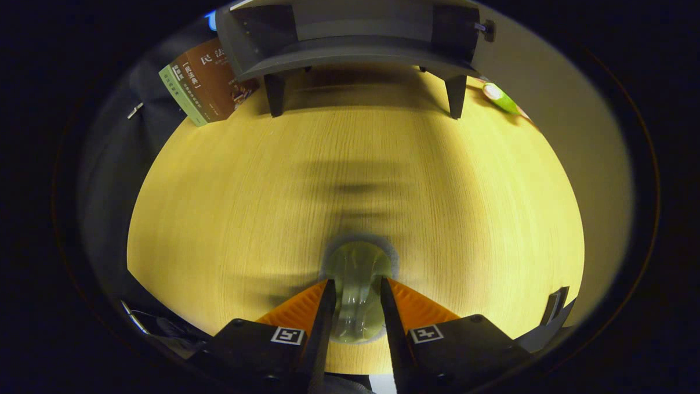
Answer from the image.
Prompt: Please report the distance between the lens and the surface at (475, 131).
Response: About 23.8 centimetres.

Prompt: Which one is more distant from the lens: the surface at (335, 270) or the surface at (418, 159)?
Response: The surface at (418, 159).

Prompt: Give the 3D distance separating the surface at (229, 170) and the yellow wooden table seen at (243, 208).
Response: About 8.5 centimetres.

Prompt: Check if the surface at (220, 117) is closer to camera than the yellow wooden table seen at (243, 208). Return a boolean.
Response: False

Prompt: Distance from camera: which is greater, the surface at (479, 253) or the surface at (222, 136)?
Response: The surface at (222, 136).

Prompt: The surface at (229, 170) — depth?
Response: About 24.7 centimetres.

